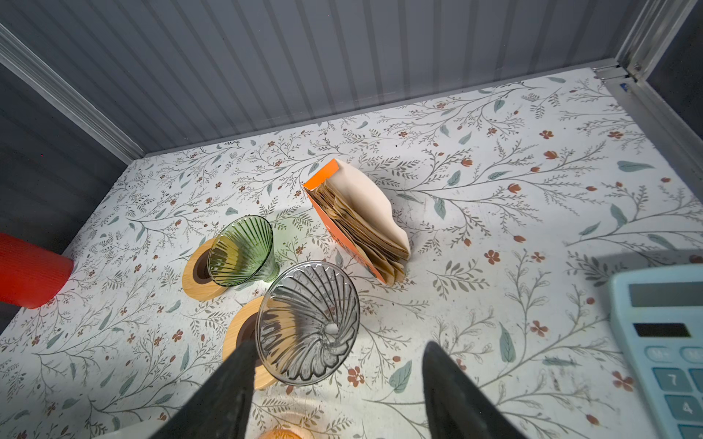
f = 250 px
**Question:** Could you check which is nearer to the camera, point (286,258) or point (167,35)? Tell me briefly.
**Answer:** Point (286,258) is nearer.

**Question:** Could you check which is nearer to the camera, point (483,140) or point (254,151)? Tell me briefly.
**Answer:** Point (483,140) is nearer.

**Question:** Please tell me the depth of point (261,110) as seen from the camera. (Unit: m) Tell me briefly.
**Answer:** Approximately 0.614 metres.

**Question:** Compute the depth of point (162,196) in camera coordinates. (Unit: m) Tell me briefly.
**Answer:** Close to 0.591 metres.

**Question:** Tell me how far into the scene point (200,104) sits, measured from the camera. (Unit: m) Tell me briefly.
**Answer:** Looks like 0.622 metres.

**Question:** What's the length of the vector from point (261,110) to point (254,151) (m)? Tell me briefly.
**Answer:** Close to 0.112 metres.

**Question:** Give the 3D distance separating point (162,196) and point (200,104). (Unit: m) Tell me briefly.
**Answer:** Close to 0.235 metres.

